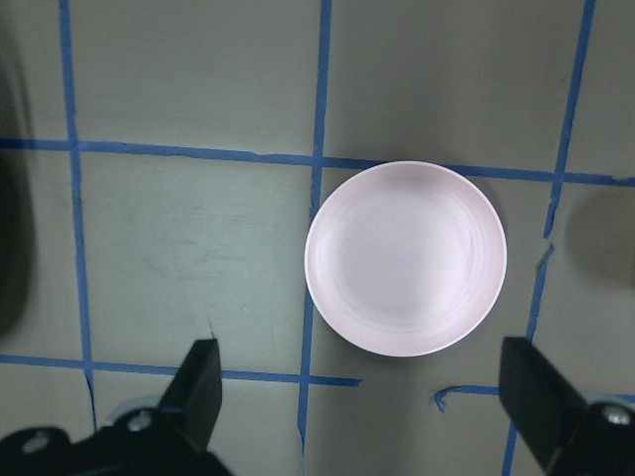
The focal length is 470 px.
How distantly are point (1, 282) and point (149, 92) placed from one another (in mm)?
250

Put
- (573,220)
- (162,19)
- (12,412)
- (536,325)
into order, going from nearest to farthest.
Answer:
(162,19) < (573,220) < (536,325) < (12,412)

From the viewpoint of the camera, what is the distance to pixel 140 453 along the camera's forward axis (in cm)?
8.8

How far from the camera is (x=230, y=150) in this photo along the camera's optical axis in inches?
17.37

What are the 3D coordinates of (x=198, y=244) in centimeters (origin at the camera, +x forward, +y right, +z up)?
(46.5, -11.8, -0.6)

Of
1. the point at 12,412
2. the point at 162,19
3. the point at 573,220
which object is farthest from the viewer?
the point at 12,412

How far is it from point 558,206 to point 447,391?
0.227 metres

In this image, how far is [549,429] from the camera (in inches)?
4.39

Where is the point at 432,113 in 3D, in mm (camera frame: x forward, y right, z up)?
(431, 107, 116)

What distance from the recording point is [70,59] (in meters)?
0.421

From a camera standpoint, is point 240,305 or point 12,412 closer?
point 240,305

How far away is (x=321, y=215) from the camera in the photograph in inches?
17.18

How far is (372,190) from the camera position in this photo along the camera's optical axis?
0.443m

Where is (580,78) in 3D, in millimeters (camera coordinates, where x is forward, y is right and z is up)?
(422, 242, 147)

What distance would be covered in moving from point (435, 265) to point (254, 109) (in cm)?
23.2

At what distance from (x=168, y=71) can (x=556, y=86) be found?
0.355 metres

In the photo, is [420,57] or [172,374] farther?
[172,374]

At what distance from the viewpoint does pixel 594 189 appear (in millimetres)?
448

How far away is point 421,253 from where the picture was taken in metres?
0.463

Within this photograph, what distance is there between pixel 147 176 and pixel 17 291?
186 millimetres

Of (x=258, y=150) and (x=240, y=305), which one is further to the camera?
(x=240, y=305)

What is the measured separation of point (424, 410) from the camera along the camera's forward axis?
513 mm

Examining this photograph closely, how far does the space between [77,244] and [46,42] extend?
187mm
